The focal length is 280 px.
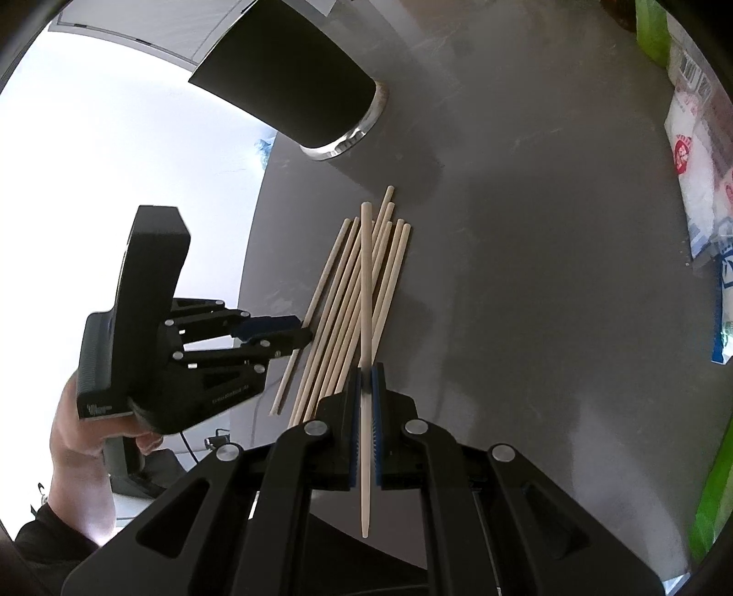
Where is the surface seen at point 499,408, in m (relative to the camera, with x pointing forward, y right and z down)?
(0.142, 0.079, 0.060)

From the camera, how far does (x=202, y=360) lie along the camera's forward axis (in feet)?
0.48

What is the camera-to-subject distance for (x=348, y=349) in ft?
0.68

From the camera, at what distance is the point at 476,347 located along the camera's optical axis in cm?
15.6

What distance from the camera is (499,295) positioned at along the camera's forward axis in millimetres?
152

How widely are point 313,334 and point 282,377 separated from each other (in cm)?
5.9

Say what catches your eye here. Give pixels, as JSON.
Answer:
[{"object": "single chopstick", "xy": [365, 284]}]

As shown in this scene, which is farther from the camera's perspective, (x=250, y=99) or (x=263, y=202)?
(x=263, y=202)

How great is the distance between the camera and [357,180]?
230 millimetres

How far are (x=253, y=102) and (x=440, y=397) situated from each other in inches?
10.65

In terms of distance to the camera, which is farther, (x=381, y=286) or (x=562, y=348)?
(x=381, y=286)

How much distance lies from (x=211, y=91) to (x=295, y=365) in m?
0.26

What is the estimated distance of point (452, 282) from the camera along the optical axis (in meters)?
0.17

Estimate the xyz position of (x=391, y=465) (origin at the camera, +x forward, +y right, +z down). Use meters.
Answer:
(0.068, 0.008, 0.044)

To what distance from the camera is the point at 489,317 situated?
0.15 meters

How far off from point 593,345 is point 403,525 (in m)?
0.18

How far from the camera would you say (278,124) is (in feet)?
0.71

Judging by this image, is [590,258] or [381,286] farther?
[381,286]
